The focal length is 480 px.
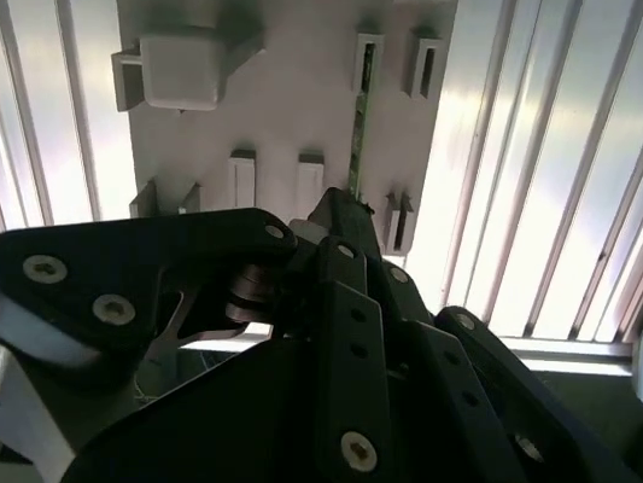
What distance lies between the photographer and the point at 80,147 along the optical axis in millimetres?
337

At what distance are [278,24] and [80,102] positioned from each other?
14.7 cm

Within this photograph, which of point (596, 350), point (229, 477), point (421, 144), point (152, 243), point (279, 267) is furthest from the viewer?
point (596, 350)

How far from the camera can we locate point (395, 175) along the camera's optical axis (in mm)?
339

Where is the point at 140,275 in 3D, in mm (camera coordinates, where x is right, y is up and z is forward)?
(-32, -6, 83)

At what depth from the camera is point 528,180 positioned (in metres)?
0.348

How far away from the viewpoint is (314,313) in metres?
0.098

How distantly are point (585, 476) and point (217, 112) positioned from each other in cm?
29.0

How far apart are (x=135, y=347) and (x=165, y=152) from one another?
0.283 metres

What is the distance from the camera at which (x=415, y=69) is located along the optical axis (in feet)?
0.936

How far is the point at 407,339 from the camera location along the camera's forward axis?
10.5 cm

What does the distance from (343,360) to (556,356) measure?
408 millimetres

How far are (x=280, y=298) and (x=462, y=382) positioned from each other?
46mm

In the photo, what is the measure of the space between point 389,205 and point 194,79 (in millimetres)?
196

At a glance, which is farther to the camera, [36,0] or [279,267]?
[36,0]

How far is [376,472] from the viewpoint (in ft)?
0.211

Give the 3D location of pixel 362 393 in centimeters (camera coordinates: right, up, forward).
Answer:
(0.7, -2.4, 7.7)

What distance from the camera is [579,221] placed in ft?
1.191

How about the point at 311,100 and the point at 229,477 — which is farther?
the point at 311,100

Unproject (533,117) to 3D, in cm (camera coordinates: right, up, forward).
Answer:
(14.4, 8.4, 32.6)

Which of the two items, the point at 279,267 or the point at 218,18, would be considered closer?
the point at 279,267

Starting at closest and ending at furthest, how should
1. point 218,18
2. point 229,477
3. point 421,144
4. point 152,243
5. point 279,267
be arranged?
point 229,477 < point 152,243 < point 279,267 < point 218,18 < point 421,144

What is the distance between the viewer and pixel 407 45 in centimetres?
29.8
